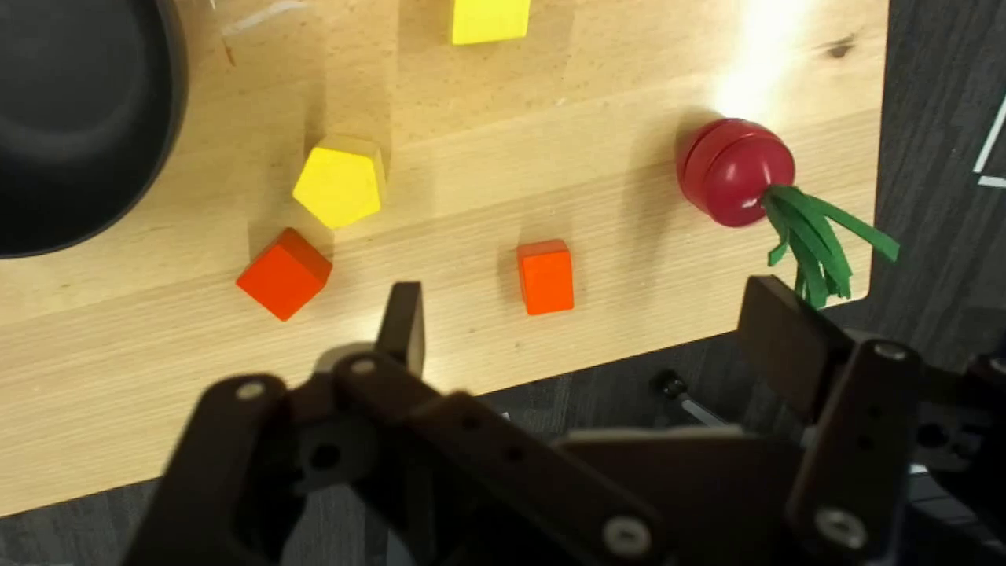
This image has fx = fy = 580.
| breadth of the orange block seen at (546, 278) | 31 mm |
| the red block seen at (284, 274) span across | 44 mm |
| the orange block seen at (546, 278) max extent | 44 mm |
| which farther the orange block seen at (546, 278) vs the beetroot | The orange block |
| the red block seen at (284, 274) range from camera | 322 mm |
